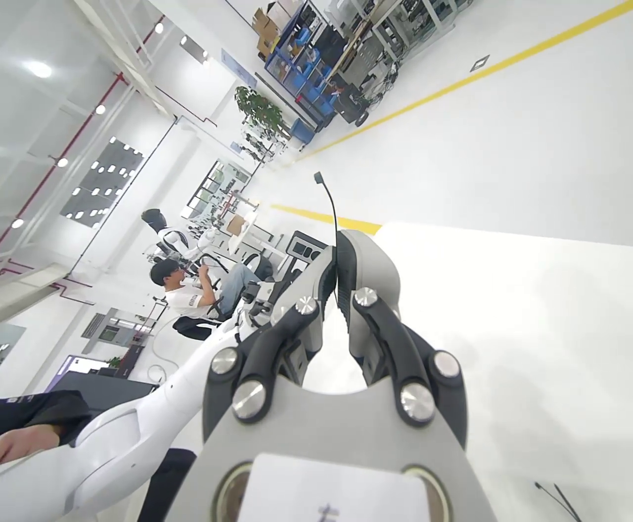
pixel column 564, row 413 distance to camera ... 24.1 cm
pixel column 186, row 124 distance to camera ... 570.6 cm
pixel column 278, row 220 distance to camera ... 402.0 cm
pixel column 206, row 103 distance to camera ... 565.1 cm
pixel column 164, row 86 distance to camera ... 527.0 cm
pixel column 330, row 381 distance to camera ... 49.3 cm
